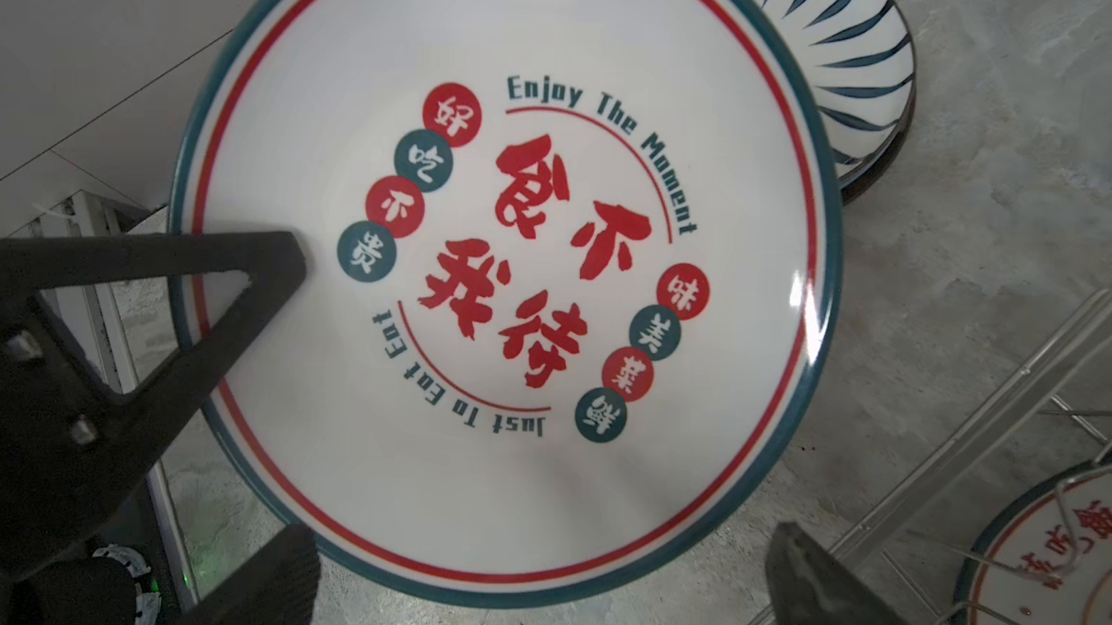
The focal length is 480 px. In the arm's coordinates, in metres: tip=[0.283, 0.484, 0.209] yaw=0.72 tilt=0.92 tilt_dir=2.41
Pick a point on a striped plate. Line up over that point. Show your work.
Striped plate: at (836, 18)
Where the gripper would land: (570, 533)
Gap right in the image ≈ 0.174 m
Gap up in the image ≈ 0.281 m
Image right, in the arm's axes = (cos(yaw), sin(yaw)) = (cos(0.72), sin(0.72)) = (0.752, 0.659)
Image up, in the arm's axes = (-sin(yaw), cos(yaw)) = (-0.659, 0.752)
Move = gap right · image right + gap up · image up = 0.174 · (0.752, 0.659) + 0.281 · (-0.659, 0.752) = (-0.054, 0.326) m
Goal = tip + move = (0.283, 0.484) + (-0.054, 0.326) = (0.229, 0.810) m
Length of the move = √((-0.054)² + 0.326²) = 0.330 m
Already lined up (within 0.02 m)? 0.330 ≥ 0.02, so no
